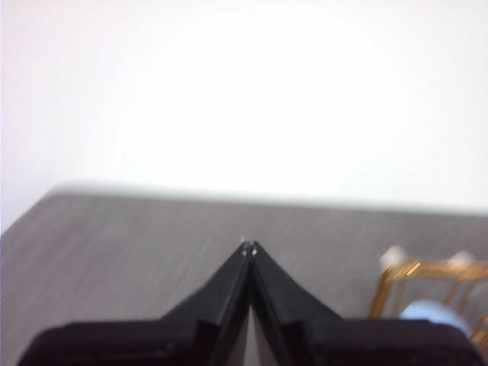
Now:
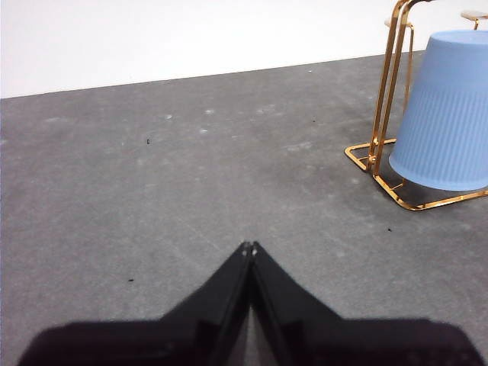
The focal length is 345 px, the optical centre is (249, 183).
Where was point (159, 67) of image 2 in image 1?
[210, 186]
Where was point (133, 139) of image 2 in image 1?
[173, 268]
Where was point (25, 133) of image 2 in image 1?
[92, 238]
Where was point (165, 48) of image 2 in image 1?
[217, 173]
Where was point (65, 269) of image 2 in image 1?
out of view
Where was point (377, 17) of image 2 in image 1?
[405, 177]
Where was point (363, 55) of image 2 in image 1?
[389, 204]
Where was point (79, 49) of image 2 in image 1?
[150, 165]
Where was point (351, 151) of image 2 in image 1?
hidden
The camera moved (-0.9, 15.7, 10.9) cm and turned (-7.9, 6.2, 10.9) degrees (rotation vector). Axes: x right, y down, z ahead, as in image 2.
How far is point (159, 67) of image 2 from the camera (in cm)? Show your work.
Same point in image 1: (210, 186)
Lens distortion: small
Corrected for the turn = (210, 186) rotated by (7.9, -6.2, -10.9) degrees = (168, 149)
Shift in y = 149 − 67 = 82 px
Pixels from centre = 149 − 183 = -34 px
Depth = (focal length × move down − pixels from centre × move ahead) / shift = (345 × 15.7 − (-34) × 10.9) / 82 = (5416.5 − (-370.6)) / 82 = 5787.1 / 82 = 70.6 cm
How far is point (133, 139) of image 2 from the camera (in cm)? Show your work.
Same point in image 1: (173, 268)
Lens distortion: small
Corrected for the turn = (173, 268) rotated by (7.9, -6.2, -10.9) degrees = (149, 237)
Shift in y = 237 − 139 = 98 px
Pixels from centre = 237 − 183 = 54 px
Depth = (focal length × move down − pixels from centre × move ahead) / shift = (345 × 15.7 − 54 × 10.9) / 98 = (5416.5 − 588.6) / 98 = 4827.9 / 98 = 49.3 cm
